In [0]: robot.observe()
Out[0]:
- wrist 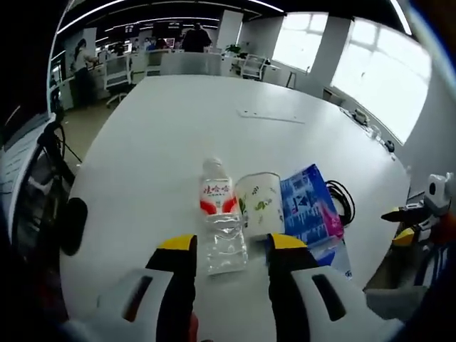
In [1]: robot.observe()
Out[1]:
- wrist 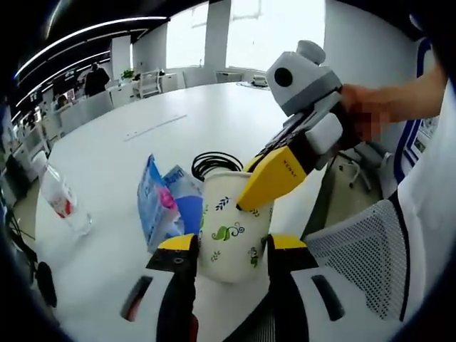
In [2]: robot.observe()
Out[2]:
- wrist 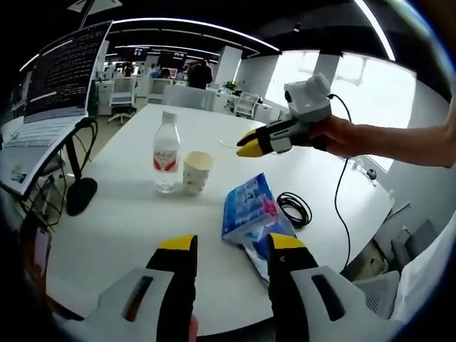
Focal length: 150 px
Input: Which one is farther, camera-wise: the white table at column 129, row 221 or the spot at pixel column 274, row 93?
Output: The spot at pixel column 274, row 93 is farther.
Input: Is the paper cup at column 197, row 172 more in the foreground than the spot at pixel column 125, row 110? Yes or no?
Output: yes
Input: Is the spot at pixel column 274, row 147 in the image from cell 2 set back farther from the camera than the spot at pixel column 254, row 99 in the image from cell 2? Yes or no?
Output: no
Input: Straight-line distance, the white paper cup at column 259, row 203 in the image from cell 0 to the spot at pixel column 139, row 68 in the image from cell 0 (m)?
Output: Looks like 4.21 m.
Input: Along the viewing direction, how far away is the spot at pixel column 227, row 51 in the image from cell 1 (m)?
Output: I'd estimate 2.19 m.
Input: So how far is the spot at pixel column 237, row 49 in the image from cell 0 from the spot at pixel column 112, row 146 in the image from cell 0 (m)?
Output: Best guess: 3.56 m.
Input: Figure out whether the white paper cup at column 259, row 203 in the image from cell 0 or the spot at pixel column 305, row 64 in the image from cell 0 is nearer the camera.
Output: That's the white paper cup at column 259, row 203 in the image from cell 0.
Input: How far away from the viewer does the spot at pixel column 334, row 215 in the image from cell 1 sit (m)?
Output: Maybe 1.21 m.
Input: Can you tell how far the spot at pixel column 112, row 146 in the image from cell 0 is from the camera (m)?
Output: Its depth is about 0.27 m.
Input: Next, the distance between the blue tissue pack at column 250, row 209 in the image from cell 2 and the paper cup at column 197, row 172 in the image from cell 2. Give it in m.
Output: Around 0.12 m.
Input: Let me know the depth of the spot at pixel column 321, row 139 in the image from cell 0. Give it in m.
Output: That's 0.48 m.
